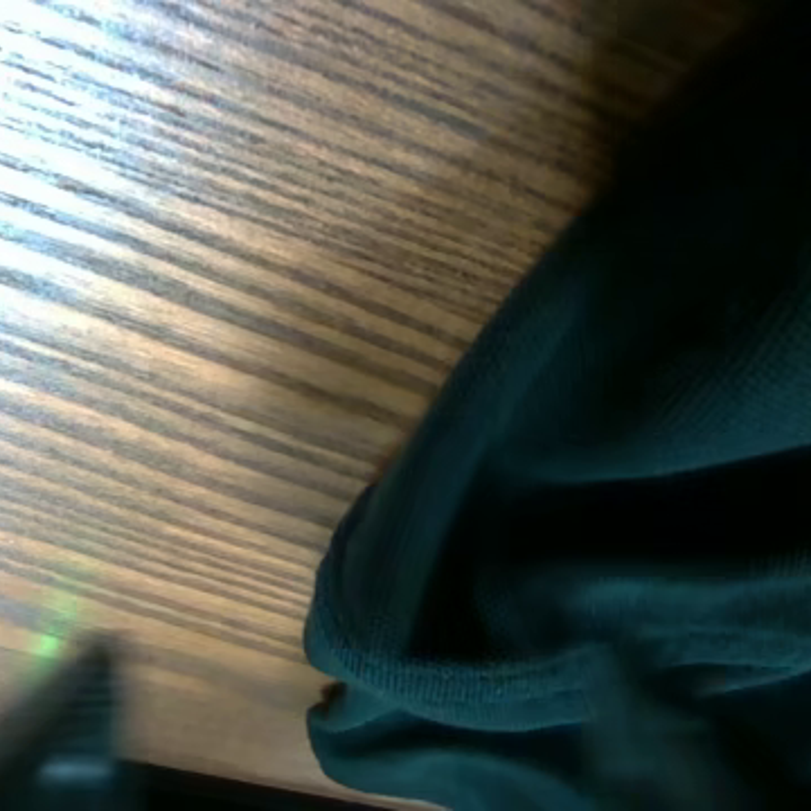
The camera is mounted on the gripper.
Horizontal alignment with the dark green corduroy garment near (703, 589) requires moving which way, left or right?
Right, that's it.
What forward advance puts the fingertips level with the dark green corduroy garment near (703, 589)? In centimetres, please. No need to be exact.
About 1 cm along the axis.
